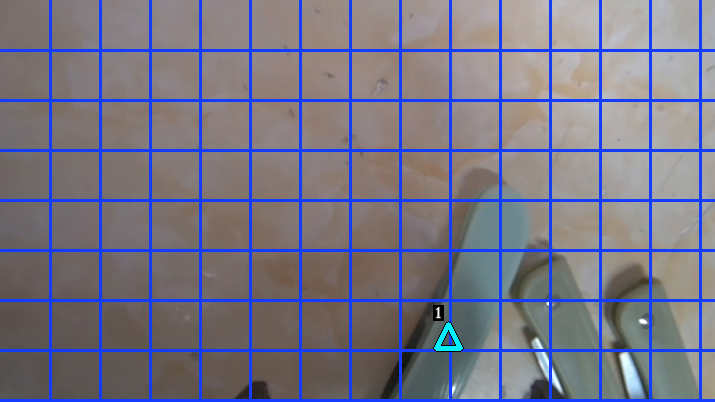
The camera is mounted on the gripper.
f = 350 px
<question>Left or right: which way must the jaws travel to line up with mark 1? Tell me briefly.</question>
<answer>Hmm, right.</answer>
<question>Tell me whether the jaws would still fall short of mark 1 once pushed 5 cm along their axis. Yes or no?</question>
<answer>no</answer>
